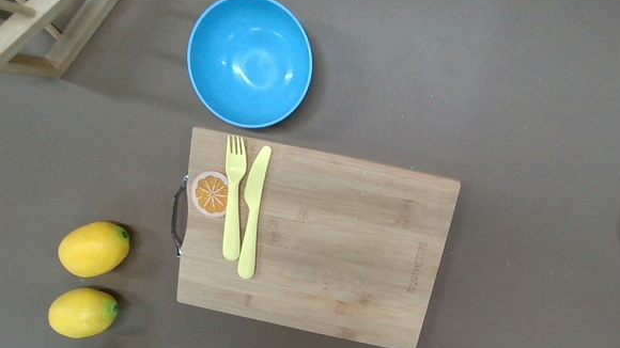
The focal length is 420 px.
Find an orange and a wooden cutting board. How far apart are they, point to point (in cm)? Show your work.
Orange: pixel (210, 185), depth ~ 51.4 cm
Wooden cutting board: pixel (353, 230), depth ~ 51.6 cm
Difference across the image ~ 18.6 cm
Depth difference = 51.6 - 51.4 = 0.2 cm
Total distance = sqrt(difference across the image**2 + depth difference**2) = sqrt(18.6**2 + 0.2**2) = 18.6 cm
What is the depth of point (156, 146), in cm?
52.1
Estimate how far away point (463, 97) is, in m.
0.478
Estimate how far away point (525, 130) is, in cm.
48.3
